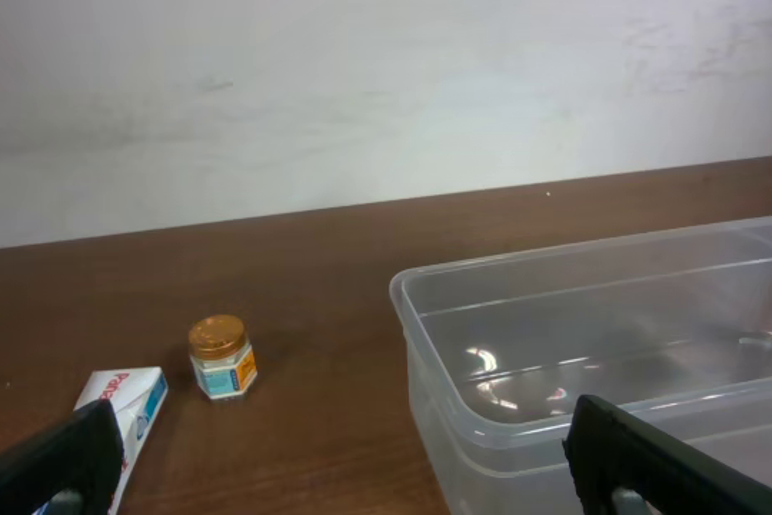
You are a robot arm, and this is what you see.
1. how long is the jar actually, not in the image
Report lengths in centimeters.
5.9
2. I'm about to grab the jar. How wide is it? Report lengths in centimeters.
4.0
